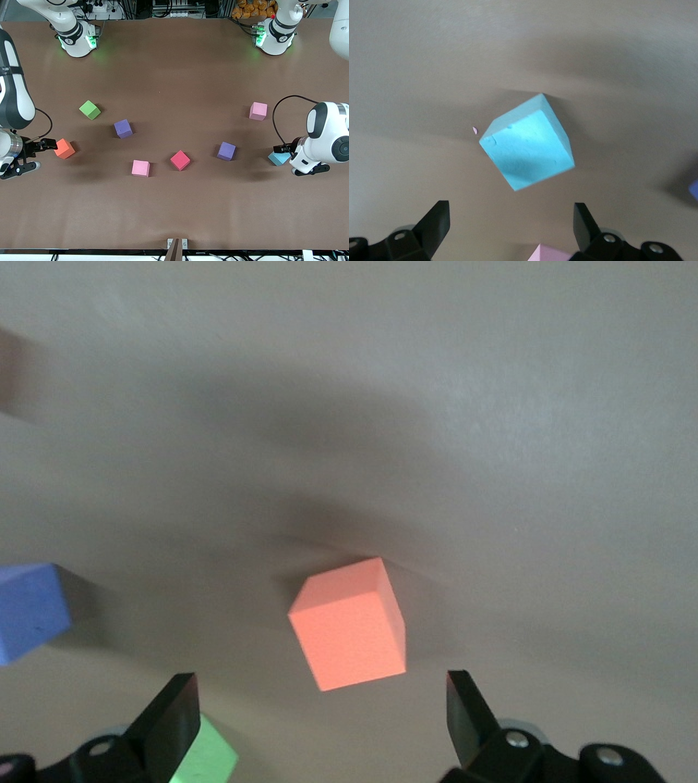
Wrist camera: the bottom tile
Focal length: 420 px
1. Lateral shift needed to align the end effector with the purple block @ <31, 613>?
Left 24.1 cm.
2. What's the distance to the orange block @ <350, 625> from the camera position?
Approx. 26.6 cm.
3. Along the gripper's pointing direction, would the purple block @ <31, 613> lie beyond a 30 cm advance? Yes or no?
No.
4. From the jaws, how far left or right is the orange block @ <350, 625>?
Right 1.1 cm.
